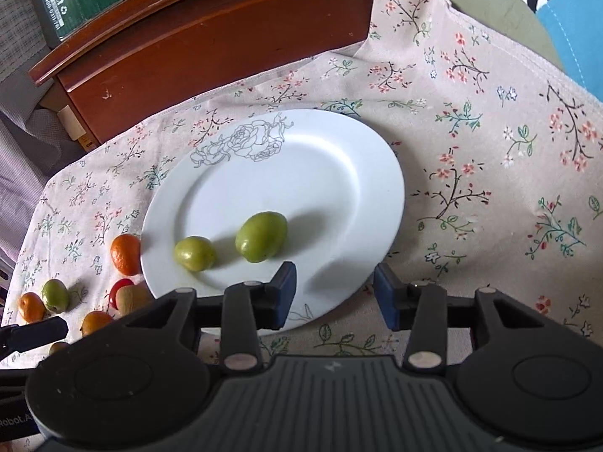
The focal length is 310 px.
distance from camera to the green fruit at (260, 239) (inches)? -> 7.2 inches
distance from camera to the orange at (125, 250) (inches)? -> 7.9 inches
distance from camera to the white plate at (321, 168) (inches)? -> 9.7 inches
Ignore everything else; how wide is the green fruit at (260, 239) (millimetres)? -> 35 millimetres
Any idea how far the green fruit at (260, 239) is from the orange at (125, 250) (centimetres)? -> 11.9 centimetres
